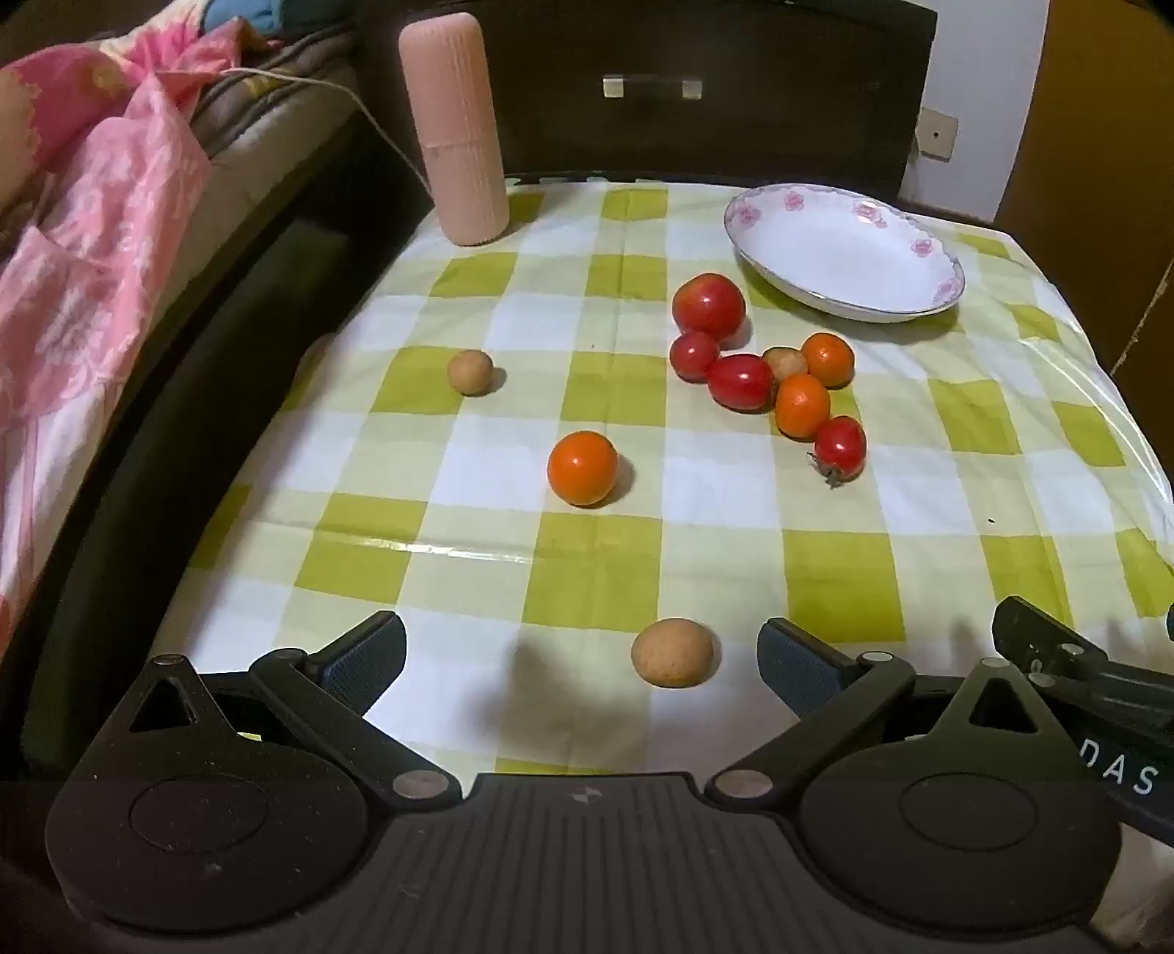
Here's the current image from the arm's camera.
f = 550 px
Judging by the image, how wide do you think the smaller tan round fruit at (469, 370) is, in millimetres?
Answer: 25
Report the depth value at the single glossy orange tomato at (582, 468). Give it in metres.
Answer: 0.236
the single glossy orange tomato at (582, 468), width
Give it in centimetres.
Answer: 3.2
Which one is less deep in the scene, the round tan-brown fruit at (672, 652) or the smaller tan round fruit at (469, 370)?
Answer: round tan-brown fruit
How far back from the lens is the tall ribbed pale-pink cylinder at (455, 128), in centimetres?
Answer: 31.4
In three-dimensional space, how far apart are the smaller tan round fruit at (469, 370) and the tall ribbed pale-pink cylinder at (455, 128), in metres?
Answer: 0.193
